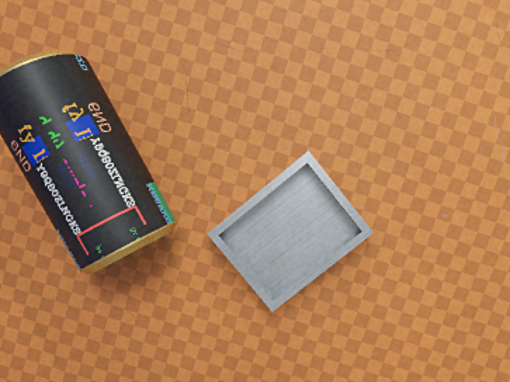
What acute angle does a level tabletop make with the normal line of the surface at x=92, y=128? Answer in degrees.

roughly 44°

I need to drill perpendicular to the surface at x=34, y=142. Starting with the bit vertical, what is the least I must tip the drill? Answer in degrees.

roughly 11°

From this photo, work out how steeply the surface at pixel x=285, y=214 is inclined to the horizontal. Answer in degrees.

roughly 0°

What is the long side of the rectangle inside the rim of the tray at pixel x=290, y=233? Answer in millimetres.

roughly 75 millimetres

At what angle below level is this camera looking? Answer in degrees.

roughly 85°

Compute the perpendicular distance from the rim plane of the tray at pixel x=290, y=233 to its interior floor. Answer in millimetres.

roughly 13 millimetres

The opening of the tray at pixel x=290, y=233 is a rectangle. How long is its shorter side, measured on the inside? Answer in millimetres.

roughly 57 millimetres

